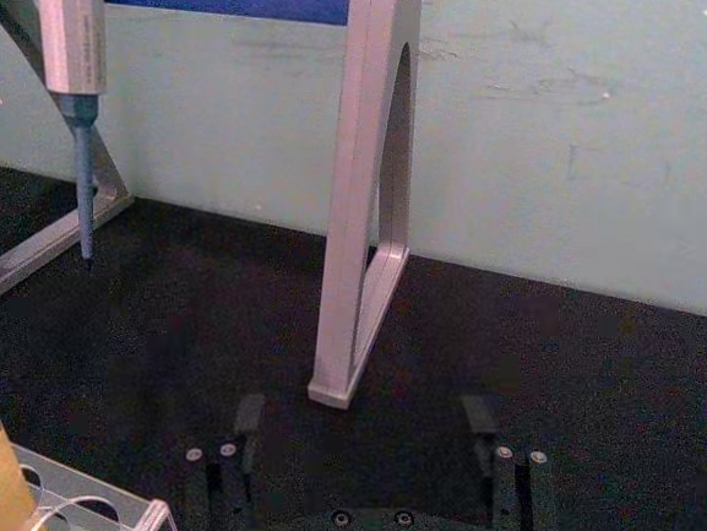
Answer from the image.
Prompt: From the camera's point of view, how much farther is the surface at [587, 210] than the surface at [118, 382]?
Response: 2.5 inches

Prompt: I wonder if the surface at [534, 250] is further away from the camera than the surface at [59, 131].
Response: No

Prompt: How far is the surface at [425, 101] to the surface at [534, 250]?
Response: 5.8 inches

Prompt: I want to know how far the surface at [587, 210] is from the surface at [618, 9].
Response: 5.3 inches

